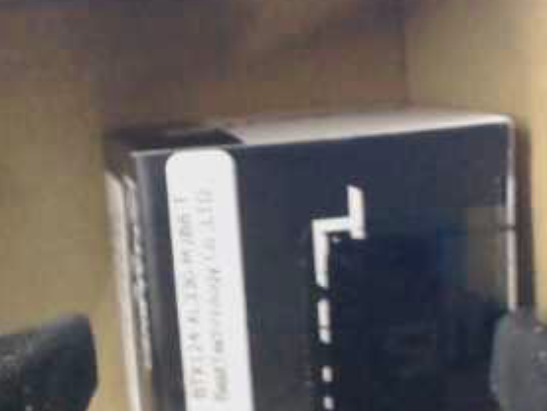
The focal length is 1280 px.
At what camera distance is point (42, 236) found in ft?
0.654

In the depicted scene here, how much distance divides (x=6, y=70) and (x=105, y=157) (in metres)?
0.019

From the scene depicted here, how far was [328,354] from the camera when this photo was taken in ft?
0.517

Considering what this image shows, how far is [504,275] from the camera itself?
16.1 centimetres

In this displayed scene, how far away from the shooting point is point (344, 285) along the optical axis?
157 mm

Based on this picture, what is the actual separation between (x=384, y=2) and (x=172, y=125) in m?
0.039

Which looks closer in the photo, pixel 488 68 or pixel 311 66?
pixel 488 68

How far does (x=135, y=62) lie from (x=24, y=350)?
6.7 centimetres

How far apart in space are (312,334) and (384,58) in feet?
0.210

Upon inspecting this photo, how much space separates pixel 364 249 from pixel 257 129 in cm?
2.6

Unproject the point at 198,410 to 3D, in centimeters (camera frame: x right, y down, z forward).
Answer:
(-0.9, 2.5, 15.7)

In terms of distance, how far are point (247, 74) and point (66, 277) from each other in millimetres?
43

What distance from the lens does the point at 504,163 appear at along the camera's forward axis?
16.0 cm

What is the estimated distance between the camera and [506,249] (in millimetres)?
161

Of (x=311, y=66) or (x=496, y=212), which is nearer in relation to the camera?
(x=496, y=212)

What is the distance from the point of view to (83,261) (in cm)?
20.1

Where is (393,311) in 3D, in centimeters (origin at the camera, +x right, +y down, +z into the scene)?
(1.5, 1.3, 15.8)

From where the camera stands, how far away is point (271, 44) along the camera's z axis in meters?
0.202

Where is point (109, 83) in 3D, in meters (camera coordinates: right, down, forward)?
(-0.025, -0.018, 0.198)

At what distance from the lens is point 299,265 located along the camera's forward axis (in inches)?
6.13

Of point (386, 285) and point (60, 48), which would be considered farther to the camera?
point (60, 48)
